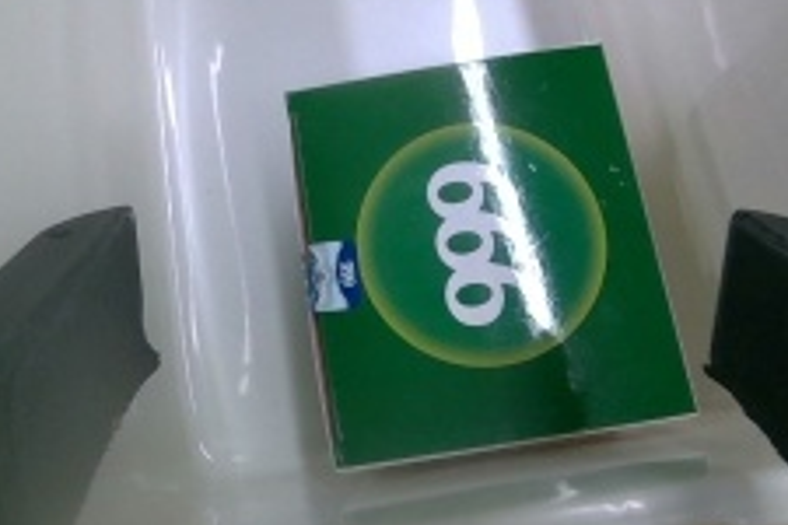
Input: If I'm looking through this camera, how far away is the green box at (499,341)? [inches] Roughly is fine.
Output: 6 in or so.
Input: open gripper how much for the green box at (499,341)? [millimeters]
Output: I'd say 73 mm.
